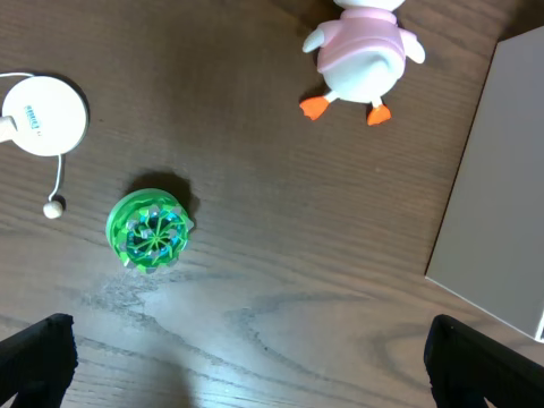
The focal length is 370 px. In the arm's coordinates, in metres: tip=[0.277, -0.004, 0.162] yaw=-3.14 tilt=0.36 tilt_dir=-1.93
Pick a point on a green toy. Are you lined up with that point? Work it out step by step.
Green toy: pixel (150, 224)
Going straight down, the gripper lands at: (212, 223)
Error right in the image: about -0.040 m
Error up in the image: about 0.005 m
Image right, in the arm's axes = (cos(yaw), sin(yaw)) = (cos(-3.14), sin(-3.14)) = (-1.000, -0.002)
Image up, in the arm's axes = (-sin(yaw), cos(yaw)) = (0.002, -1.000)
Move = error right * image right + error up * image up = -0.040 * (-1.000, -0.002) + 0.005 * (0.002, -1.000) = (0.040, -0.005) m
New position = tip + move = (0.277, -0.004) + (0.040, -0.005) = (0.317, -0.009) m
Length of the move = sqrt(0.040^2 + (-0.005)^2) = 0.040 m
Lined up (within 0.02 m)? 0.040 >= 0.02, so no
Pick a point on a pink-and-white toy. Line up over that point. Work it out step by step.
Pink-and-white toy: pixel (364, 44)
Going straight down, the gripper lands at: (212, 223)
Error right in the image: about 0.086 m
Error up in the image: about 0.114 m
Image right, in the arm's axes = (cos(yaw), sin(yaw)) = (cos(-3.14), sin(-3.14)) = (-1.000, -0.002)
Image up, in the arm's axes = (-sin(yaw), cos(yaw)) = (0.002, -1.000)
Move = error right * image right + error up * image up = 0.086 * (-1.000, -0.002) + 0.114 * (0.002, -1.000) = (-0.086, -0.114) m
New position = tip + move = (0.277, -0.004) + (-0.086, -0.114) = (0.191, -0.118) m
Length of the move = sqrt((-0.086)^2 + (-0.114)^2) = 0.143 m
Already lined up (within 0.02 m)? 0.143 >= 0.02, so no
